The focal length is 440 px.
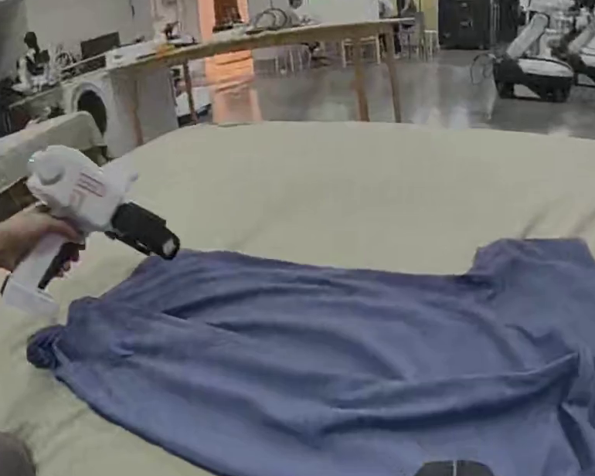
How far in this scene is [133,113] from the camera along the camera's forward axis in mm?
2820

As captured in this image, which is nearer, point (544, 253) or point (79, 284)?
point (544, 253)

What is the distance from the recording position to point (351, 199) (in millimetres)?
750

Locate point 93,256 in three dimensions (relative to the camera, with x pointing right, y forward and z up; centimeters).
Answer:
(-37.5, 76.4, -2.4)

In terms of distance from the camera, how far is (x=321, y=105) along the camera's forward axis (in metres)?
4.414

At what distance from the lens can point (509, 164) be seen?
2.627 ft

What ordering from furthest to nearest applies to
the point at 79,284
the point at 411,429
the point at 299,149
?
the point at 299,149 > the point at 79,284 > the point at 411,429

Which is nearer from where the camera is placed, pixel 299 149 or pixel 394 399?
pixel 394 399

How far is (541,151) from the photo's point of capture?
2.847 feet

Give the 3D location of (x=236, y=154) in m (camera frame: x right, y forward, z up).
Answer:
(-0.168, 1.175, 0.220)

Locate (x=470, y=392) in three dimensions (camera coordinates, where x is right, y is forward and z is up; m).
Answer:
(0.133, 0.315, -0.124)

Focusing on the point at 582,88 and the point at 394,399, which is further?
the point at 582,88

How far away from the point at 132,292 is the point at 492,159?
2.352 ft

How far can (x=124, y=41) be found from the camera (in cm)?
733.0

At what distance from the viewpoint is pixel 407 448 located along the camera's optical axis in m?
0.302

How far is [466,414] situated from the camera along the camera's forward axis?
0.304m

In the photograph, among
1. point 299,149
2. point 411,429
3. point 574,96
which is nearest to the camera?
point 411,429

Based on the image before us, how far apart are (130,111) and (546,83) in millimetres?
3201

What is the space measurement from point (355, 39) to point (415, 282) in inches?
68.64

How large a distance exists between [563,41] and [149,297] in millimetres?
4992

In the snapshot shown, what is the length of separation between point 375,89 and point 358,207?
4395 mm

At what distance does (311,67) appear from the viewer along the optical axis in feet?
22.575

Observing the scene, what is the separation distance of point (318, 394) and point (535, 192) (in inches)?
21.01
